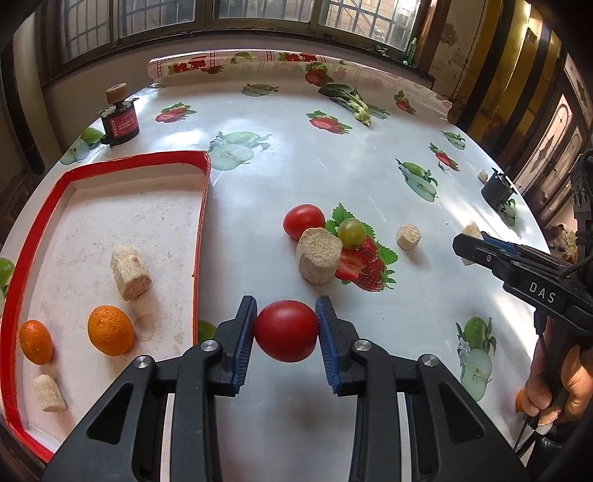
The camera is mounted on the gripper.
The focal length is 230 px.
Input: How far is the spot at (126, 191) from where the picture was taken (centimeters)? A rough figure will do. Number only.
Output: 20
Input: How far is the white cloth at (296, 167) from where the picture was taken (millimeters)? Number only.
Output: 257
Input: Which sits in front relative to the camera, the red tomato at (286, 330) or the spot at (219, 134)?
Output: red tomato at (286, 330)
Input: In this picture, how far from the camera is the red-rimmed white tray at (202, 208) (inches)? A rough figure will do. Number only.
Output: 7
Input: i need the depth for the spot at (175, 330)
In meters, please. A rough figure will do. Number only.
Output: 0.14
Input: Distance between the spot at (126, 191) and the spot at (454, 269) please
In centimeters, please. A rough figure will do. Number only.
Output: 37
